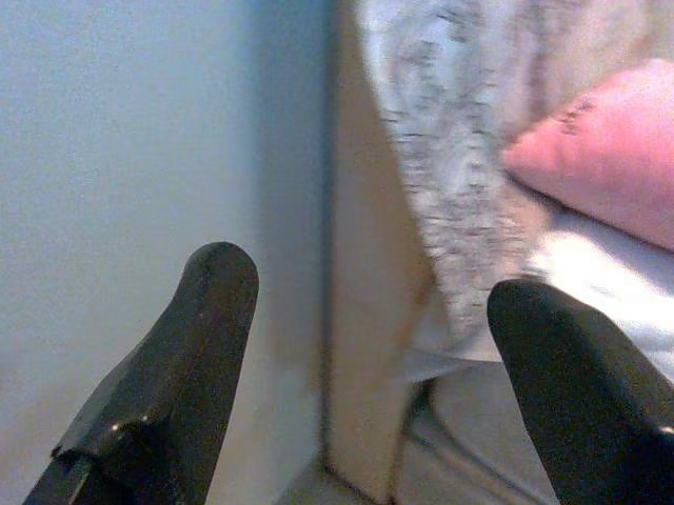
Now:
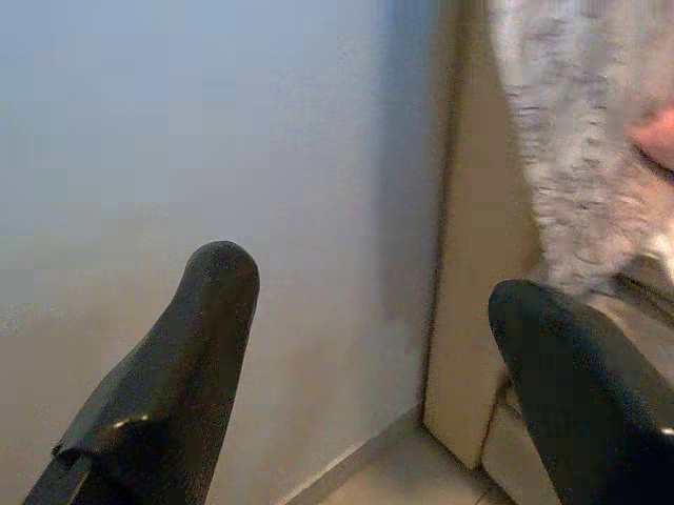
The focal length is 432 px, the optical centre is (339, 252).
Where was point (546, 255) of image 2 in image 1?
[441, 288]
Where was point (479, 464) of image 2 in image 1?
[391, 500]
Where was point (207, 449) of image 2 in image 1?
on the gripper
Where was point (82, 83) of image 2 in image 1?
out of view
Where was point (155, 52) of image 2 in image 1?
out of view
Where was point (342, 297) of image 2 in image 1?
hidden
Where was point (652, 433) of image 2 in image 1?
on the gripper
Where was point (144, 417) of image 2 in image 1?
on the gripper
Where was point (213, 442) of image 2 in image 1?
on the gripper
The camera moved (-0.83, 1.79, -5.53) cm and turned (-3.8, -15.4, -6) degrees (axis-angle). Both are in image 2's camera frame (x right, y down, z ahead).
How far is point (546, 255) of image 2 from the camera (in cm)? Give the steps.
Match in image 1: (441, 288)
Lens distortion: small
Without the rotation = (441, 288) rotated by (3.8, 15.4, 6) degrees = (571, 280)
Disparity in x = 571 − 546 = 25 px
Pixels from centre = 571 − 339 = 232 px
Depth = (focal length × move right − pixels from centre × move ahead) ÷ disparity = (432 × (-0.83) − 232 × (-5.53)) ÷ 25 = (-358.56 − (-1282.96)) ÷ 25 = 924.4 ÷ 25 = 37.0 cm
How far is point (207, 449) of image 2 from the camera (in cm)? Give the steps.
Match in image 1: it moves with the camera, so can't triangulate
Depth ≈ 7.3 cm
